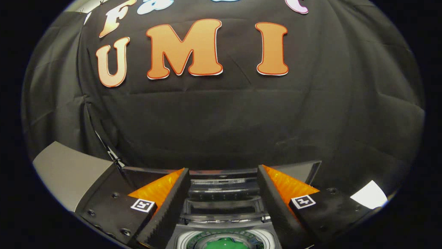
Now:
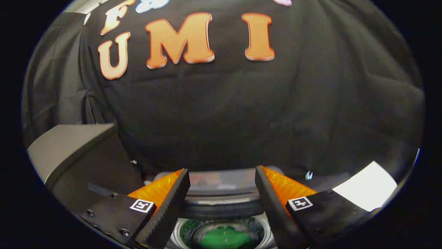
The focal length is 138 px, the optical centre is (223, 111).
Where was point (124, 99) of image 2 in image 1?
[124, 110]
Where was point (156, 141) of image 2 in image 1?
[157, 154]
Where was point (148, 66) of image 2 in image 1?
[149, 77]
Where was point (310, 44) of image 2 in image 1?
[325, 58]
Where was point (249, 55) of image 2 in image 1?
[261, 70]
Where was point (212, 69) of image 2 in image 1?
[220, 84]
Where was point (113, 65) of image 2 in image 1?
[112, 72]
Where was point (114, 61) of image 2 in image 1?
[113, 68]
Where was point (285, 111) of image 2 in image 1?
[293, 129]
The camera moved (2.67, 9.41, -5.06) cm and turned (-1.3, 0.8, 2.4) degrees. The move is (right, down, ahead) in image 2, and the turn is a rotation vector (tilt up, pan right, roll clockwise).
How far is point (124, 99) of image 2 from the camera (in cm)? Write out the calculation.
Match in image 1: (124, 110)
Lens distortion: too large to triangulate
Estimated depth ~ 74.7 cm
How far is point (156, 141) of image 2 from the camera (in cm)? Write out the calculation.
Match in image 1: (157, 154)
Lens distortion: too large to triangulate
Estimated depth ~ 87.1 cm
